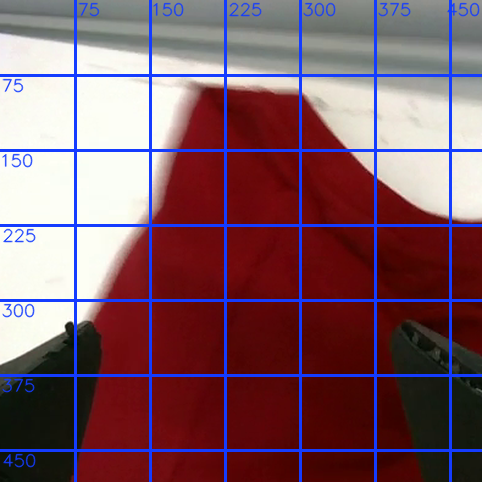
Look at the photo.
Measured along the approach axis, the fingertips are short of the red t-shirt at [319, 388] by 21 millimeters.
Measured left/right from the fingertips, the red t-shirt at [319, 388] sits 34 millimeters to the right.
